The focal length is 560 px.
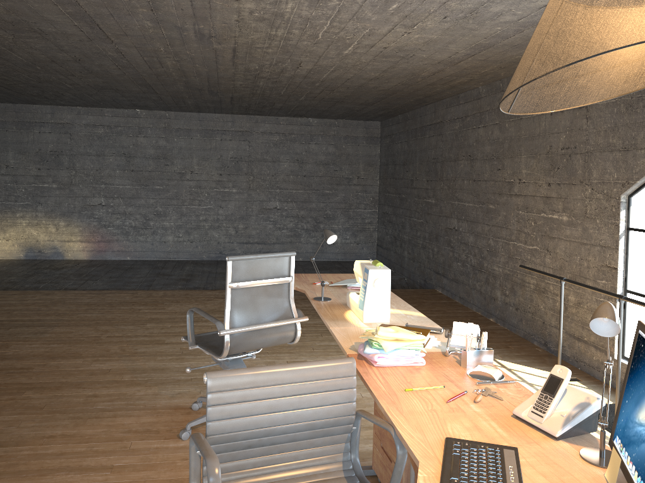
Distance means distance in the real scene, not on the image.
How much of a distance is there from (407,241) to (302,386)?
7020 millimetres

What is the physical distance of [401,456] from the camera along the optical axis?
1.62 m

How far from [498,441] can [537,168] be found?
3923 mm

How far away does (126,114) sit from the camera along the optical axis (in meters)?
9.42

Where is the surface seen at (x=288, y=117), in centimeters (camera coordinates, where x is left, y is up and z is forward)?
(61, 223, 988)

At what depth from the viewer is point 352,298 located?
118 inches

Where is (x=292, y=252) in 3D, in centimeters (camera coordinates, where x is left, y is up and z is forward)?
(17, -6, 319)

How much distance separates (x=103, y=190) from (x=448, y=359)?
27.9 feet

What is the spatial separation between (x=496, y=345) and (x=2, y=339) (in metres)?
4.24

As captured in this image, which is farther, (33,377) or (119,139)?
(119,139)

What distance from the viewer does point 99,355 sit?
4451 millimetres

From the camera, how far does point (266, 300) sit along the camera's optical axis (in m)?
3.14

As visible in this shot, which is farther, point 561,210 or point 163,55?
point 163,55

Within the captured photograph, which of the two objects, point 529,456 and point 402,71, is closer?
point 529,456

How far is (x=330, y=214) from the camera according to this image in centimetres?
1022

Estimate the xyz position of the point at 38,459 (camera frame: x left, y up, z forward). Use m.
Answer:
(1.41, -1.07, 2.88)

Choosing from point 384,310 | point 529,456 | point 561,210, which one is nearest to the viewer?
point 529,456

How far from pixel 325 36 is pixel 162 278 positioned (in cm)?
507

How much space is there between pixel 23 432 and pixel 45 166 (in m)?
7.22

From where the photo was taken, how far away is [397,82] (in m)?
5.99

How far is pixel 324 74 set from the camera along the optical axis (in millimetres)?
5638

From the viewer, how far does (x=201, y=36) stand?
422cm

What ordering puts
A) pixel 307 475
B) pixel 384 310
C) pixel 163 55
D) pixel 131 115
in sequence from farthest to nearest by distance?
pixel 131 115 > pixel 163 55 > pixel 384 310 > pixel 307 475
